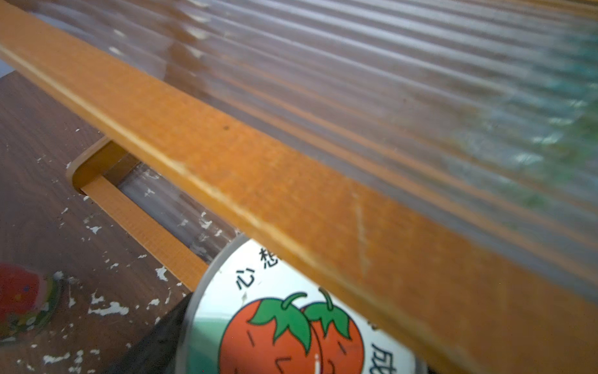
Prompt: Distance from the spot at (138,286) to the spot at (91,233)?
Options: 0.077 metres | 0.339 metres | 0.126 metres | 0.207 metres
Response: 0.077 metres

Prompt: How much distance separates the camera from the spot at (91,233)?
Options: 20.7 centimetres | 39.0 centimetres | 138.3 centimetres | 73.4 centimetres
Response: 20.7 centimetres

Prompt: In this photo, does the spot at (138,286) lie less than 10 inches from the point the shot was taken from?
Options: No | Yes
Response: Yes

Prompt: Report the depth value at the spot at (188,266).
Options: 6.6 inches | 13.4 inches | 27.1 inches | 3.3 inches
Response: 6.6 inches

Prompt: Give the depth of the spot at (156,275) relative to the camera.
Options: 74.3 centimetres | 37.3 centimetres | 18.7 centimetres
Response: 18.7 centimetres

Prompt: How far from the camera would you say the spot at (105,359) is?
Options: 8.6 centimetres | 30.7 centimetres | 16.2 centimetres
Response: 16.2 centimetres

